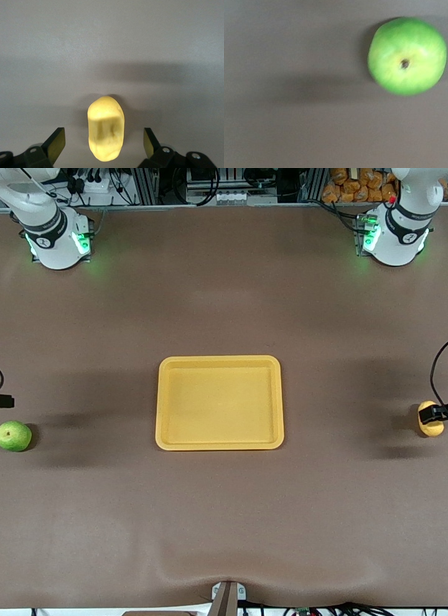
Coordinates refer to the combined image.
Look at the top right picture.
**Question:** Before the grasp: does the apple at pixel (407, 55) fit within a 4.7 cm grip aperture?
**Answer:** no

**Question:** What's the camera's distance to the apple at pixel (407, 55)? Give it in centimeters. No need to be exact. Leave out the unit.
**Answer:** 27

